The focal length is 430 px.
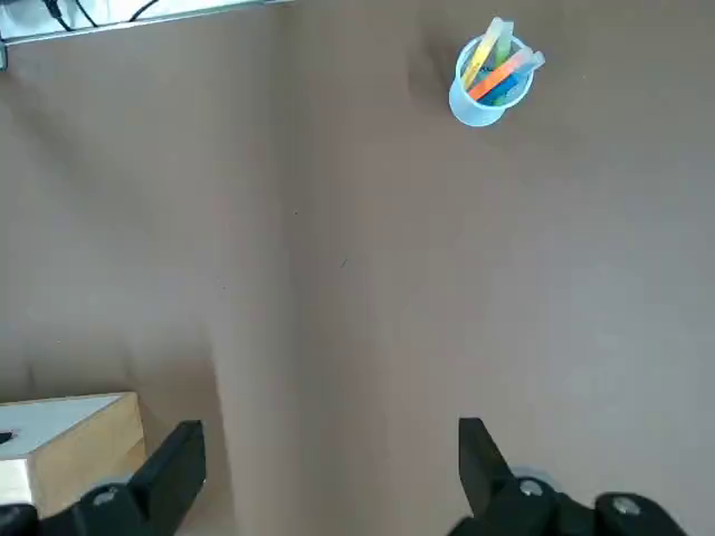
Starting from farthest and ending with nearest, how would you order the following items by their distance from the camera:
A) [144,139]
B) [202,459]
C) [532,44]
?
[144,139], [532,44], [202,459]

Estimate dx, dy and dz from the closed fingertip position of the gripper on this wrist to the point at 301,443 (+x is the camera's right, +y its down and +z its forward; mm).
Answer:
(-81, 214, 511)

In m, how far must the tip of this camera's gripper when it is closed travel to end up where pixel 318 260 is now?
0.492

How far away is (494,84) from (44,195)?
26.80 inches

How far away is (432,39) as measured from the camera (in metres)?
0.601

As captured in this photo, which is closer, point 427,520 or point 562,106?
point 562,106

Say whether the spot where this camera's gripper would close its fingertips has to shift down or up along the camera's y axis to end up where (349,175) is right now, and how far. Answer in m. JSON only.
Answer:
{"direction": "up", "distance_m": 0.191}

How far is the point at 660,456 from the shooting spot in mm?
623

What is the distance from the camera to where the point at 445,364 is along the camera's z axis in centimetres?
63.7

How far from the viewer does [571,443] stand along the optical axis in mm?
632

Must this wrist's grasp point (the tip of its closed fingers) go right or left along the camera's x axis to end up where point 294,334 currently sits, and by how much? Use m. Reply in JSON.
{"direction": "left", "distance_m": 0.089}

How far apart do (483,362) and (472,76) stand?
394mm

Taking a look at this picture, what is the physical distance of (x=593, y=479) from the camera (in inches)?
24.93

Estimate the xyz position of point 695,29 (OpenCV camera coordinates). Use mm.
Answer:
(446, -319, 572)

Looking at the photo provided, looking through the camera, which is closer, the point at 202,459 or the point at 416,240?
the point at 202,459

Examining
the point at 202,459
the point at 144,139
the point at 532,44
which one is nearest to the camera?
the point at 202,459

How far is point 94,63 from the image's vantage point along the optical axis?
2.109 feet

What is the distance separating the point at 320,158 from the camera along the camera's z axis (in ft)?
2.058

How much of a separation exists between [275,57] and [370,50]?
0.137 meters

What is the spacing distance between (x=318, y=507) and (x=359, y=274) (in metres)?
0.373

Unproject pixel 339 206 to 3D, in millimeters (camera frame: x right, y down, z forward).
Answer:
(-29, -93, 631)

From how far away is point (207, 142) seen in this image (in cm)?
63.9

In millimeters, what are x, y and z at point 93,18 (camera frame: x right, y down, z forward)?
(-394, -374, 638)

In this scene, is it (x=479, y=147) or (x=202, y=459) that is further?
(x=479, y=147)

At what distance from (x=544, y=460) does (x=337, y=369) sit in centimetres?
33.5

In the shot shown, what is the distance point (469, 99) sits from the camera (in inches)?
20.72

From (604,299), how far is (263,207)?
1.675ft
